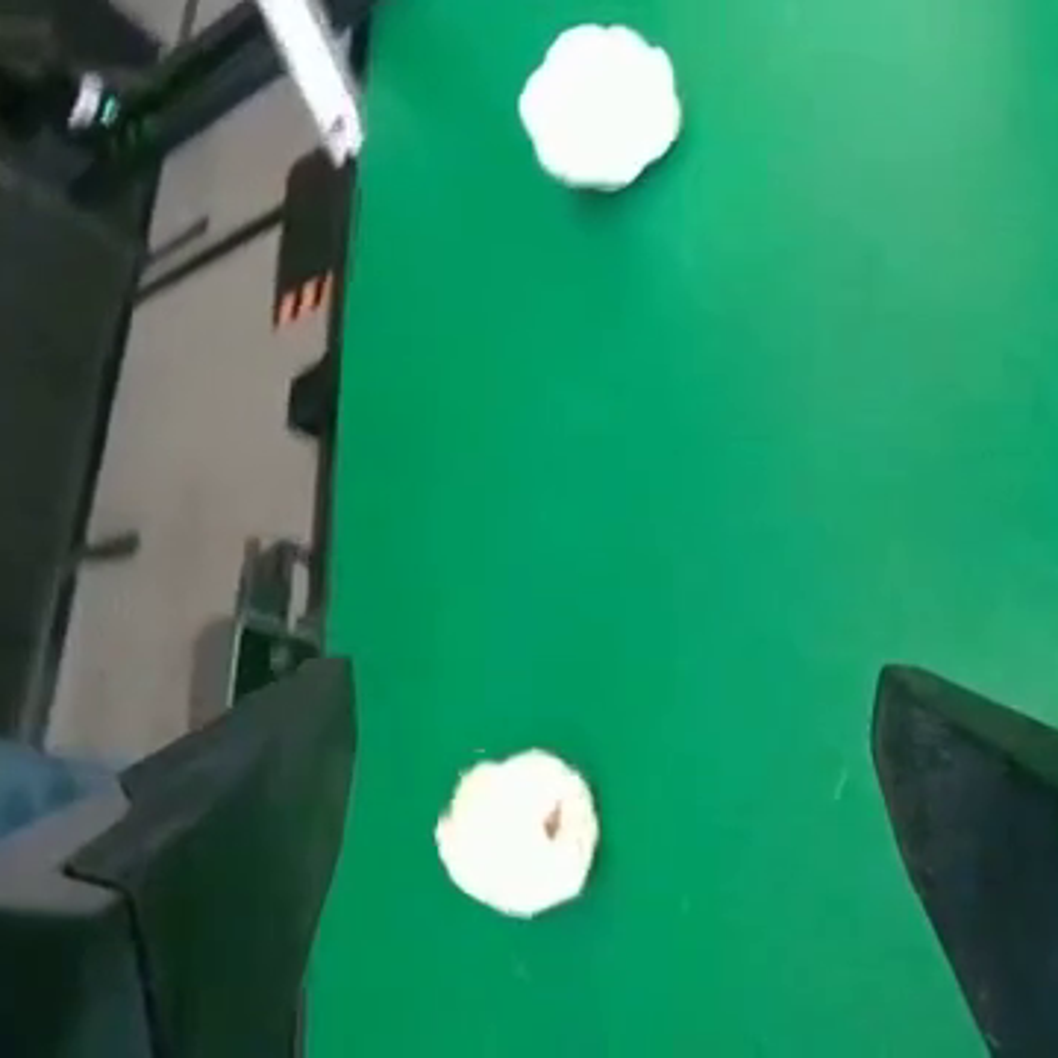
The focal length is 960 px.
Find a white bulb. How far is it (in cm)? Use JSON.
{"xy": [515, 836], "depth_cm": 27.7}
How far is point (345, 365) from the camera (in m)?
0.461
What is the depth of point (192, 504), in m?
2.018
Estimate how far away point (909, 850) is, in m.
0.099
